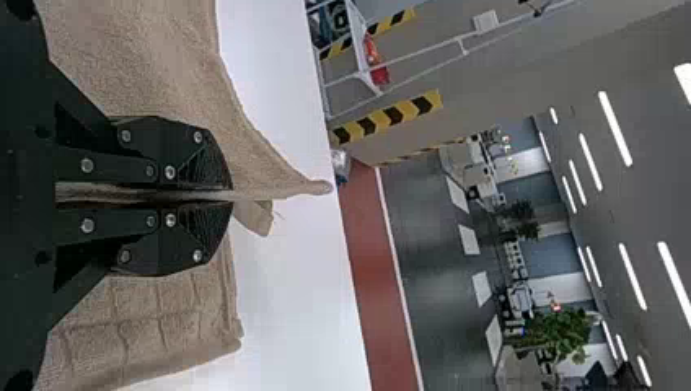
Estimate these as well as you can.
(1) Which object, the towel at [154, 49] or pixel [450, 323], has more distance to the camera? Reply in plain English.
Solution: Of the towel at [154, 49] and pixel [450, 323], the more remote from the camera is pixel [450, 323].
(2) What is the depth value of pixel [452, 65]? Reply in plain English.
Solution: The distance between the lens and pixel [452, 65] is 6.9 feet.
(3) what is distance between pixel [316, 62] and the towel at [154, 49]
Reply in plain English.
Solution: The actual distance between pixel [316, 62] and the towel at [154, 49] is close to 7.7 feet.
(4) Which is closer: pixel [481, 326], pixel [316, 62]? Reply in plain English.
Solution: Of pixel [481, 326] and pixel [316, 62], the lower depth value goes to pixel [316, 62].
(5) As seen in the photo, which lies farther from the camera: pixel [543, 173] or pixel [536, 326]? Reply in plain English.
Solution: Of the two, pixel [543, 173] and pixel [536, 326], the farther is pixel [543, 173].
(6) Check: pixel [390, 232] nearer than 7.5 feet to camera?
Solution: No
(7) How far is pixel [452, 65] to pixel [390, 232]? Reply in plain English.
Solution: The actual distance between pixel [452, 65] and pixel [390, 232] is close to 5.1 feet.
